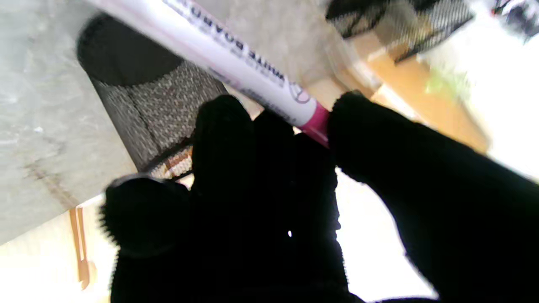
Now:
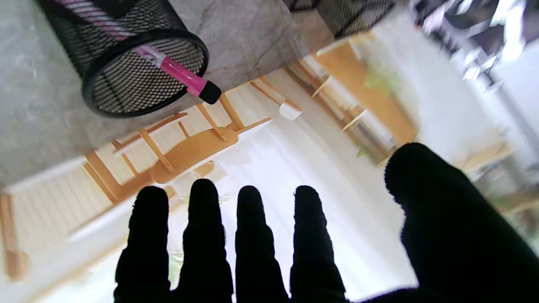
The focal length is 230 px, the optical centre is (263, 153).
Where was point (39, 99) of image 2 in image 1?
[102, 143]
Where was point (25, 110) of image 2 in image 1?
[91, 152]
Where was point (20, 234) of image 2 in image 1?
[90, 246]
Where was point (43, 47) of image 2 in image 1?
[103, 107]
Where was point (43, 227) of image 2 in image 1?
[108, 240]
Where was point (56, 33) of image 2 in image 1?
[113, 116]
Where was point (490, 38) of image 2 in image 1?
out of view
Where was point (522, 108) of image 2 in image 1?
out of view
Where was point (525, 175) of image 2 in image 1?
out of view
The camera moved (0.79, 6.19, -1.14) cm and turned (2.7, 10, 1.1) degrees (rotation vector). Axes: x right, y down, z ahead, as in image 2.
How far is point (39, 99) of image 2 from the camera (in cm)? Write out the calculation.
Same point in image 1: (102, 143)
Lens distortion: small
With the camera's turn undone = (102, 143) rotated by (-2.7, -10, -1.1) degrees = (33, 157)
Parallax in y = 157 − 99 = 58 px
Pixels from centre = 157 − 153 = 4 px
Depth = (focal length × move down − pixels from centre × move ahead) ÷ parallax = (230 × 6.19 − 4 × (-1.14)) ÷ 58 = (1423.7 − (-4.56)) ÷ 58 = 1428.26 ÷ 58 = 24.6 cm
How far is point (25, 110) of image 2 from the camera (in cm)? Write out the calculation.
Same point in image 1: (91, 152)
Lens distortion: too large to triangulate
Depth by eye ≈ 24.3 cm
